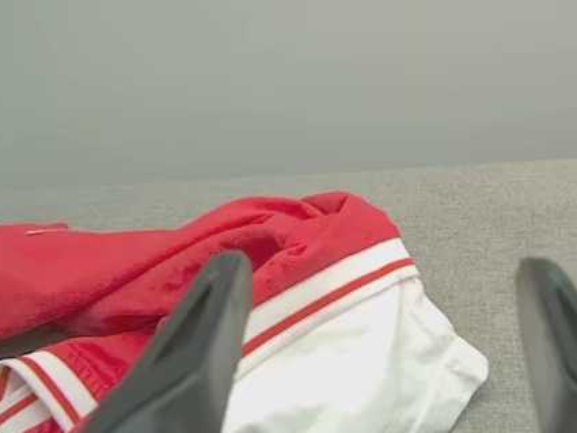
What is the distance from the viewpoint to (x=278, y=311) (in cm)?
23.9

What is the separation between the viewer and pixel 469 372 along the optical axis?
251 millimetres

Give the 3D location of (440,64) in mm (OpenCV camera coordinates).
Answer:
(146, -145, 627)

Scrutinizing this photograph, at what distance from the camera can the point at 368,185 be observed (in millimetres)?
454

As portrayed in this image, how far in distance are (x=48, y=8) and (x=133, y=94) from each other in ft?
0.396

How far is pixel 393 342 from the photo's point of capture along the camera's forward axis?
0.242m

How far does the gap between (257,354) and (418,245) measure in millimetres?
157

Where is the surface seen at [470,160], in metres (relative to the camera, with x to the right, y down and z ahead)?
(0.186, -0.056, 0.665)

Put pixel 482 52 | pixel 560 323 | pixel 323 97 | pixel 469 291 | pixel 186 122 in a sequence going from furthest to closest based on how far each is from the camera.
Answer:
pixel 186 122, pixel 323 97, pixel 482 52, pixel 469 291, pixel 560 323

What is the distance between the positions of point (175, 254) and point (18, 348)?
0.343 ft

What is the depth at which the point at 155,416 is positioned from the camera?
0.081m

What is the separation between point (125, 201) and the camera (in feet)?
1.615

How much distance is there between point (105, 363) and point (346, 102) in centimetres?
44.9

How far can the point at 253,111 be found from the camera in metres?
0.715

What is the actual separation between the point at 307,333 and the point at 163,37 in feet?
1.747

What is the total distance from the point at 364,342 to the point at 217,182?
11.15 inches

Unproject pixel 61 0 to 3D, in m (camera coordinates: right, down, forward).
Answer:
(-0.232, -0.223, 0.714)

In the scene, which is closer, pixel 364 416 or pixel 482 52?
pixel 364 416

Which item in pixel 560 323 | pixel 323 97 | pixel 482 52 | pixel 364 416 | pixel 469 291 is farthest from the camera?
pixel 323 97

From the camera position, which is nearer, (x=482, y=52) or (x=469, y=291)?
(x=469, y=291)

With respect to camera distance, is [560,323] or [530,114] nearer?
[560,323]

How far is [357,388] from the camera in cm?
22.9

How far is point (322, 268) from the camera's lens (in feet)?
0.806
